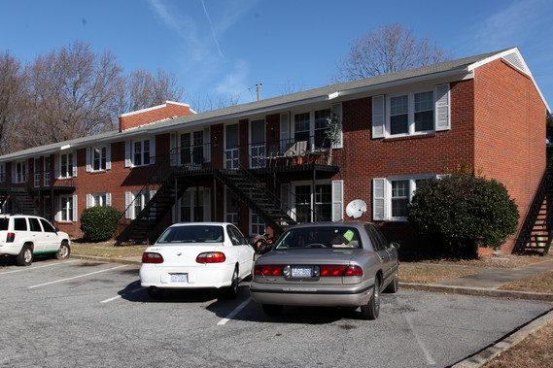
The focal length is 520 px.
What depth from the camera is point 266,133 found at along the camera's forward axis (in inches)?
828

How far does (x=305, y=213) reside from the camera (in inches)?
773

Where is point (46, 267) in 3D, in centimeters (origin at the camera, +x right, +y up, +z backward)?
(-692, -251, -1564)

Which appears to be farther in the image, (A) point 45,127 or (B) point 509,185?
(A) point 45,127

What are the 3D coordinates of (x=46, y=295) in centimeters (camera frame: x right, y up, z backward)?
(-454, -220, -1028)

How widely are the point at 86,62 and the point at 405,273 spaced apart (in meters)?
45.2

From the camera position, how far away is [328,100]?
59.6 feet

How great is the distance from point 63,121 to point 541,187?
4279 centimetres

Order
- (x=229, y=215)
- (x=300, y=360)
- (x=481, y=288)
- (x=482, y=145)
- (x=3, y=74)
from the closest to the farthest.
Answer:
(x=300, y=360)
(x=481, y=288)
(x=482, y=145)
(x=229, y=215)
(x=3, y=74)

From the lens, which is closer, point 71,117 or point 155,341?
point 155,341

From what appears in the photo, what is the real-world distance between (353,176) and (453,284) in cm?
792

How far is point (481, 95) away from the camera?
15.8 metres

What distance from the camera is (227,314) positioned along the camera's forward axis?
833 cm

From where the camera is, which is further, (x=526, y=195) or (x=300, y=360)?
(x=526, y=195)

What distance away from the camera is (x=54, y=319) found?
792cm

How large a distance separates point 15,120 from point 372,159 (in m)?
43.4

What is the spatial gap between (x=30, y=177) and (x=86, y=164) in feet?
25.7

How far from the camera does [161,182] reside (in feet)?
76.9

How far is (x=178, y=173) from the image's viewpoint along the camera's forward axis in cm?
2129

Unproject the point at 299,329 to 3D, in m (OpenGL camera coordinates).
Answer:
(0.32, -2.00, -7.16)

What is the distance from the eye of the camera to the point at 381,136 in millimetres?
17218

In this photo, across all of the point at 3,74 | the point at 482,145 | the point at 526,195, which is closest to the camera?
the point at 482,145

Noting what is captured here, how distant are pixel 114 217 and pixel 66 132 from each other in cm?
2689
